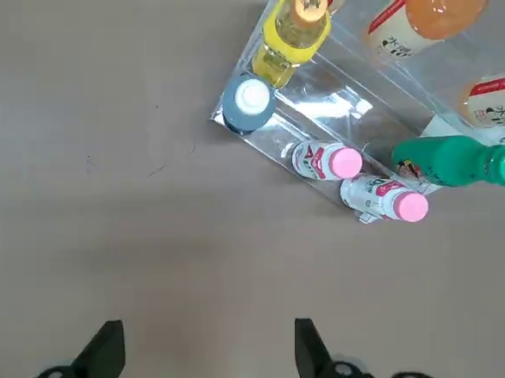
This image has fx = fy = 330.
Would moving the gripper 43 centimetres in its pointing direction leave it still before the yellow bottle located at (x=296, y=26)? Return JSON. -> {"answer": false}
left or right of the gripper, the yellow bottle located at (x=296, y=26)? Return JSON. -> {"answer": "right"}
